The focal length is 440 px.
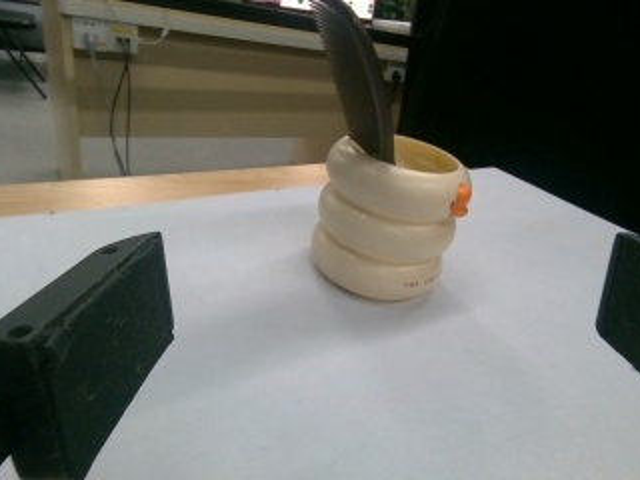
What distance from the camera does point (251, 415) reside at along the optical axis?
21.4cm

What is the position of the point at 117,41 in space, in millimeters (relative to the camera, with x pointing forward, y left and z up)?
(1318, 607, 597)

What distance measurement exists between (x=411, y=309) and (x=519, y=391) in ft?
0.290

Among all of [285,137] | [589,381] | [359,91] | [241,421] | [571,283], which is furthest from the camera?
[285,137]

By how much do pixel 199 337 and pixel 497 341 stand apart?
200 millimetres

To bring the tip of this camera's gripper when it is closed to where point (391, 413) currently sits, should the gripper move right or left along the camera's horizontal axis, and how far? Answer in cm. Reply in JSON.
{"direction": "right", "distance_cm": 2.4}

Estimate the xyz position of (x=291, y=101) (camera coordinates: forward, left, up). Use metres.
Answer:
(1.733, 0.114, 0.554)

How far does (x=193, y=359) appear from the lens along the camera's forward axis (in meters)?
0.239

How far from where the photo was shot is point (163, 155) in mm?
1609

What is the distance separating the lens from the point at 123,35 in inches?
51.88

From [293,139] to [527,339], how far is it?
1627mm

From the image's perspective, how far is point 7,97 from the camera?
2.634 metres

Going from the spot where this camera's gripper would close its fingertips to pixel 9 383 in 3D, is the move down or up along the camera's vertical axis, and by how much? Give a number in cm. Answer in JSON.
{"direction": "down", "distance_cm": 1.6}

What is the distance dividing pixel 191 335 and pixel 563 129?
4.278 ft

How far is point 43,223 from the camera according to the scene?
32.4cm

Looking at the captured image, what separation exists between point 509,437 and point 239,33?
151.9 centimetres

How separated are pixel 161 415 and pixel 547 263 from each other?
37.1 centimetres

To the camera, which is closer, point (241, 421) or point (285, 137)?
point (241, 421)

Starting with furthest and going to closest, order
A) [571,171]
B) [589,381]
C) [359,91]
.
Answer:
[571,171]
[589,381]
[359,91]

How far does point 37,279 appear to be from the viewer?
272 millimetres

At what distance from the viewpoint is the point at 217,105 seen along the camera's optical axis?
1.585 metres

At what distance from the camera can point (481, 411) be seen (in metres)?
0.242

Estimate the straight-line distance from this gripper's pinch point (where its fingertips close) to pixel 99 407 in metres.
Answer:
0.069

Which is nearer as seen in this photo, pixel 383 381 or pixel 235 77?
pixel 383 381

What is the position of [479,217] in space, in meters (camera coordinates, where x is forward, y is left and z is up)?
(0.490, -0.182, 0.026)

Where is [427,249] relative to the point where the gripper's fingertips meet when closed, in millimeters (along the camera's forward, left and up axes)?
(182, -59, -4)

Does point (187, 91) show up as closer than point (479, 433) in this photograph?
No
